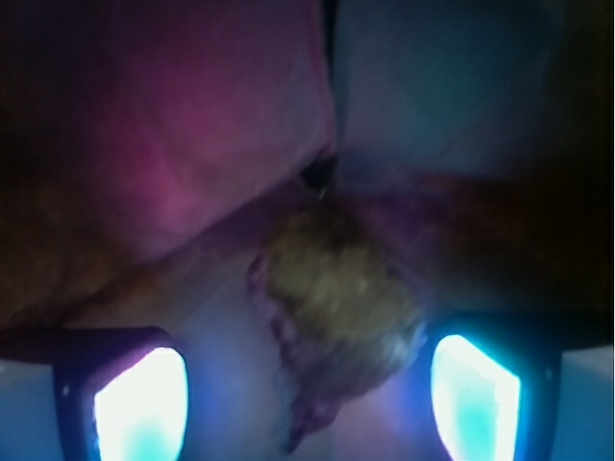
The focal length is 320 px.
So is the surface at column 502, row 112 further from the camera than 18 cm, would you say? Write 1 for yes and 0 for no.
0
dist the surface at column 381, row 353 to the surface at column 502, row 112? Round it.
around 7 cm
the depth at the surface at column 381, row 353? Round it.
around 8 cm
How far off is the surface at column 510, row 222 from whoever took this picture? Round it.
around 9 cm
